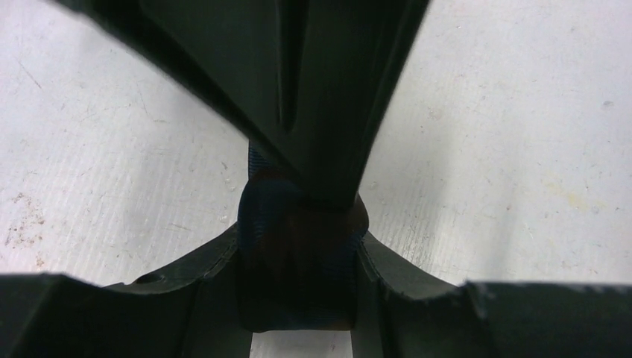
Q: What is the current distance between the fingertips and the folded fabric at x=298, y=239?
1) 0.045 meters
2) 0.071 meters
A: 1)
